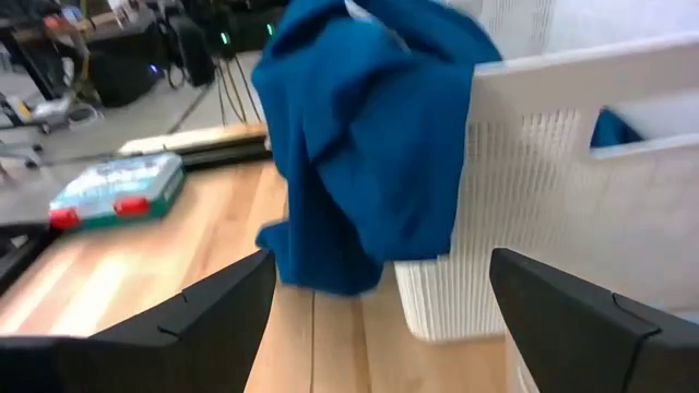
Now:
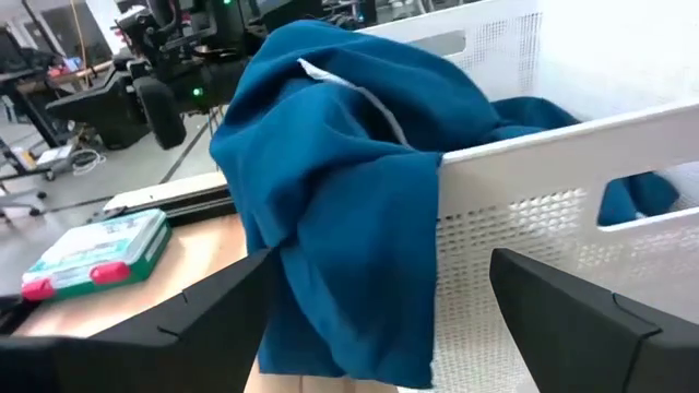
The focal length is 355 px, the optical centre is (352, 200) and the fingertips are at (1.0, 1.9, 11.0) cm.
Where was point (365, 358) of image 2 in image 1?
[396, 237]
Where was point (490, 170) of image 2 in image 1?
[507, 87]
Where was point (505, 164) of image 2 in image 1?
[521, 82]
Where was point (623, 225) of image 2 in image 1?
[610, 153]
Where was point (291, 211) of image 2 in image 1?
[347, 110]
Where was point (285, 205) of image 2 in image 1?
[344, 103]
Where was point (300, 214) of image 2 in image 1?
[353, 116]
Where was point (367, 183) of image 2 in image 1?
[414, 88]
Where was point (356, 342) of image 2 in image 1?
[390, 222]
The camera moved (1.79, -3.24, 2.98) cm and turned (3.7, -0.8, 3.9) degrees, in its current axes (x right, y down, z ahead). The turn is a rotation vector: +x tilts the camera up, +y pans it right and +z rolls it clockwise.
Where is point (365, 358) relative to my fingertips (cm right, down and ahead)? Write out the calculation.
In image 1: (396, 237)
Lens distortion: small
Without the rotation = (396, 237) rotated by (-3.7, 0.8, -3.9) degrees = (405, 257)
Shift in y = 257 − 358 = -101 px
Pixels from centre = 257 − 200 = 57 px
Depth = (focal length × move down − pixels from centre × move ahead) / shift = (355 × (-3.24) − 57 × 2.98) / (-101) = (-1150.2 − 169.86) / (-101) = -1320.06 / (-101) = 13.1 cm
Right of the camera = (x − centre x) × depth / focal length = (365 − 352) × 13.1 / 355 = 0.5 cm
Down from the camera = (y − centre y) × depth / focal length = (358 − 200) × 13.1 / 355 = 5.8 cm
From the fingertips = (right, down, depth) − fingertips = (0.5, 5.8, 13.1) − (1.0, 1.9, 11.0) = (-0.5, 3.9, 2.1) cm
Would the fingertips close on that exact spot? no
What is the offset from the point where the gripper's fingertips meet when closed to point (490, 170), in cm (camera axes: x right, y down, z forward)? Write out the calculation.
In image 1: (507, 87)
Lens distortion: small
Without the rotation = (507, 87) rotated by (-3.7, 0.8, -3.9) degrees = (503, 101)
Shift in y = 101 − 170 = -69 px
Pixels from centre = 101 − 200 = -99 px
Depth = (focal length × move down − pixels from centre × move ahead) / shift = (355 × (-3.24) − (-99) × 2.98) / (-69) = (-1150.2 − (-295.02)) / (-69) = -855.18 / (-69) = 12.4 cm
Right of the camera = (x − centre x) × depth / focal length = (490 − 352) × 12.4 / 355 = 4.8 cm
Down from the camera = (y − centre y) × depth / focal length = (170 − 200) × 12.4 / 355 = -1.0 cm
From the fingertips = (right, down, depth) − fingertips = (4.8, -1.0, 12.4) − (1.0, 1.9, 11.0) = (3.8, -2.9, 1.4) cm
Would the fingertips close on that exact spot? no
